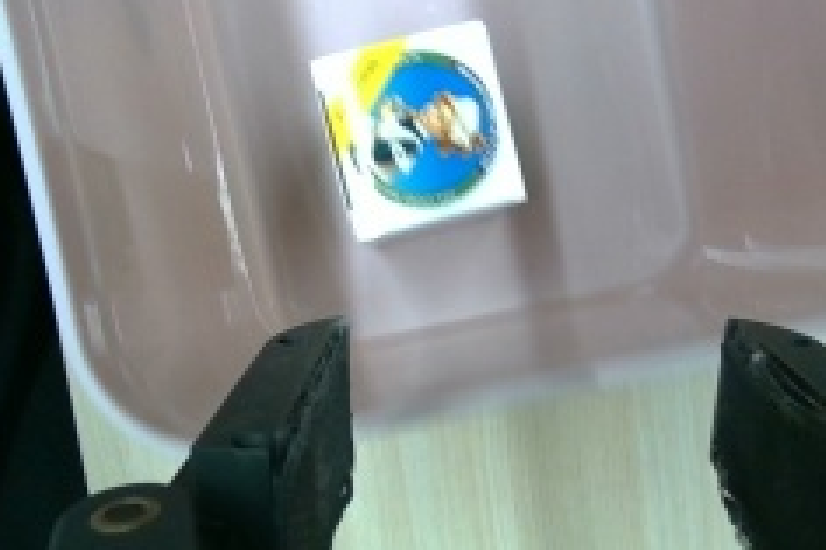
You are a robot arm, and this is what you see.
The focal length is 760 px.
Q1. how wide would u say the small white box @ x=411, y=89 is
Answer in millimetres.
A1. The real width of the small white box @ x=411, y=89 is roughly 50 millimetres.

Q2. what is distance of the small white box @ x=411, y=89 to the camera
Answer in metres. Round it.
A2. From the viewpoint of this photo, the small white box @ x=411, y=89 is 0.22 metres away.

